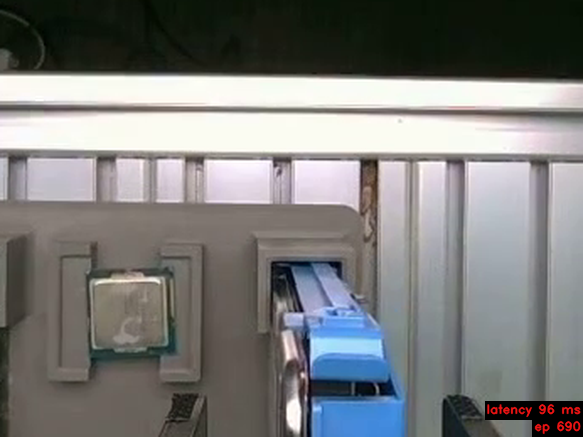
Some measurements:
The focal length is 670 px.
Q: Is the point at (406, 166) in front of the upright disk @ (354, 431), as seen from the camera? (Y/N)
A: N
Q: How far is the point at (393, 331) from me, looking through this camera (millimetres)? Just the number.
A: 310
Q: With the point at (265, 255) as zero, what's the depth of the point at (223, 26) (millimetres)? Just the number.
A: 821
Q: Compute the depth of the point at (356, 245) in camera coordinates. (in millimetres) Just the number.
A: 299
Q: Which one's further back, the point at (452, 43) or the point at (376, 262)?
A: point at (452, 43)
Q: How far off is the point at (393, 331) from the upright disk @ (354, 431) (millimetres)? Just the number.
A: 163
